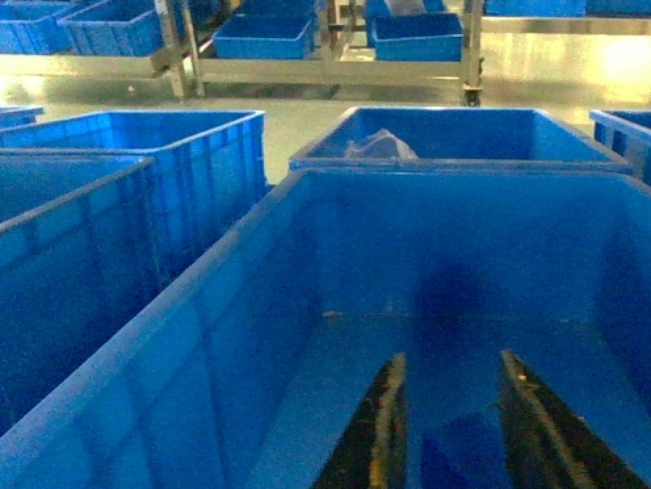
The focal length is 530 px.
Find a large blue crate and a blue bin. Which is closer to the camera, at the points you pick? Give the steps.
Large blue crate: pixel (515, 138), depth ≈ 94.0 cm
Blue bin: pixel (63, 233), depth ≈ 41.3 cm
Compare the depths: 41.3 < 94.0
Answer: blue bin
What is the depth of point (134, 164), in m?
0.530
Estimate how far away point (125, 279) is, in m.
0.507
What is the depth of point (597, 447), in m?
0.075
